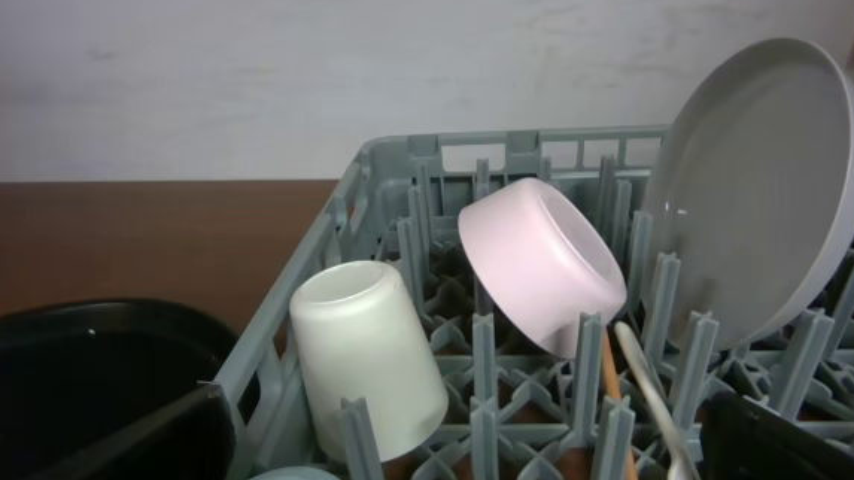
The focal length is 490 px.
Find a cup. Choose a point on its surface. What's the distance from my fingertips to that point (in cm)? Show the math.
Where the fingertips would meet: pixel (459, 413), depth ≈ 9.5 cm
Cup: pixel (367, 358), depth ≈ 22.5 cm
Ahead = object depth - fingertip depth = 22.5 - 9.5 = 13.0 cm
Right of the fingertips ≈ -4.3 cm
Down from the fingertips ≈ 2.2 cm
Total distance = √(ahead² + right² + down²) = √(13.0² + (-4.3)² + 2.2²) = 13.9 cm
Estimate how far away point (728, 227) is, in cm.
30.3
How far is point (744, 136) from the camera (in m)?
0.300
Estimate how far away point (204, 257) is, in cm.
48.7
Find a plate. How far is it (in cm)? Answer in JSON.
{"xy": [757, 185], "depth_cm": 28.4}
